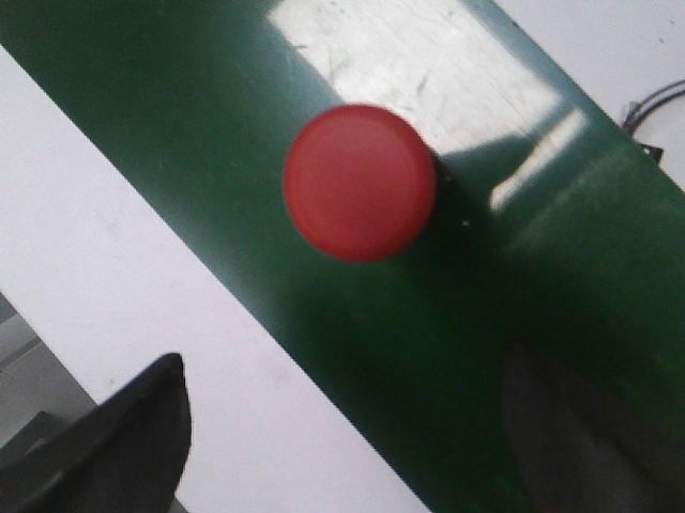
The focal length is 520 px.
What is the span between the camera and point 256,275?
19.7cm

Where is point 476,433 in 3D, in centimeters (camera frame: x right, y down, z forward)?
(4.7, 6.8, 19.1)

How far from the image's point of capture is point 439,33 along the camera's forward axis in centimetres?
17.4

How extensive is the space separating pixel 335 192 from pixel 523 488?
14.4 centimetres

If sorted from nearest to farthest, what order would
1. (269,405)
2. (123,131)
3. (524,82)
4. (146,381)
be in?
(146,381) → (524,82) → (123,131) → (269,405)

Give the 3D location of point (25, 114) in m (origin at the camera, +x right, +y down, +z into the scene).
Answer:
(-0.174, -0.071, 0.287)

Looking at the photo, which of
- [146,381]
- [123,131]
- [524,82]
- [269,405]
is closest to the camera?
[146,381]

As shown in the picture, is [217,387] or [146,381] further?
[217,387]

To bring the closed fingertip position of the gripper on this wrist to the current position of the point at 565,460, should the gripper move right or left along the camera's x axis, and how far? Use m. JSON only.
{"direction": "right", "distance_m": 0.036}

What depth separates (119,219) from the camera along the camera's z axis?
277 millimetres

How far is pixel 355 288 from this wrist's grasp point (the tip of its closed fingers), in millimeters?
76

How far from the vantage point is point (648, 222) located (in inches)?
6.65

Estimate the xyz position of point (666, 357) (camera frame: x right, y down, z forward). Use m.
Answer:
(0.105, 0.037, 0.174)

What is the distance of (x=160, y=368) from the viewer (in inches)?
4.13

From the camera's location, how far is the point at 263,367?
276 mm

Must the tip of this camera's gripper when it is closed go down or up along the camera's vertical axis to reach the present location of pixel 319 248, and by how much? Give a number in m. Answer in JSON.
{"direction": "up", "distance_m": 0.031}

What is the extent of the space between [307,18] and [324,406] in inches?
7.35

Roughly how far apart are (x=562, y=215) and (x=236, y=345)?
17.7 cm

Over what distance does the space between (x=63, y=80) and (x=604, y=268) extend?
0.205 meters

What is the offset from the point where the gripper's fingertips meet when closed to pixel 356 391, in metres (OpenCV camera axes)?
(0.003, 0.023, 0.081)

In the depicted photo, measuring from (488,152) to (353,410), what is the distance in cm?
10.7

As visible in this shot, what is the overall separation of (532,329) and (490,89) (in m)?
0.083

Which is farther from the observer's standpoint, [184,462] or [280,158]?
[280,158]

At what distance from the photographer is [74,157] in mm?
284

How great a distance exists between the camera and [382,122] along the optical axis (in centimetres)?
10.7

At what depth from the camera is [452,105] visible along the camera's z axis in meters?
0.176

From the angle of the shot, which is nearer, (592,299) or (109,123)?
(592,299)
